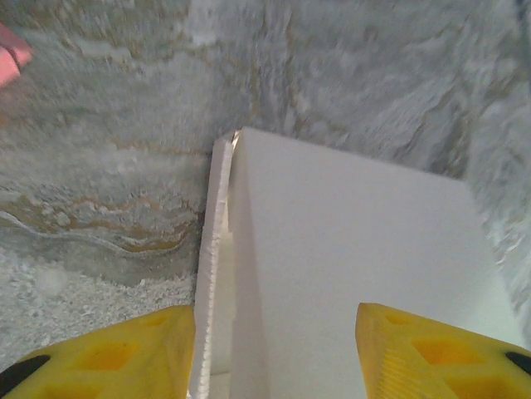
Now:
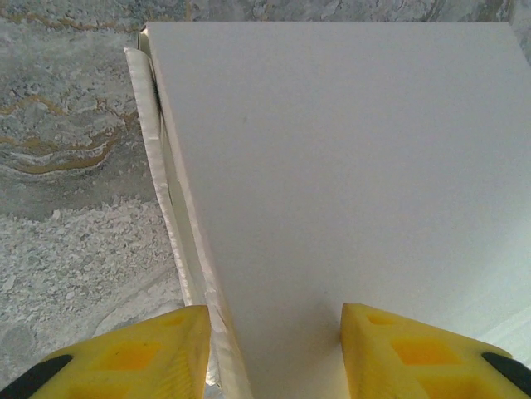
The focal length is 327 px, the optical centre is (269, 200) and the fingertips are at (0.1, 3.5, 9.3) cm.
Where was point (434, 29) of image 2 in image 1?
[416, 173]
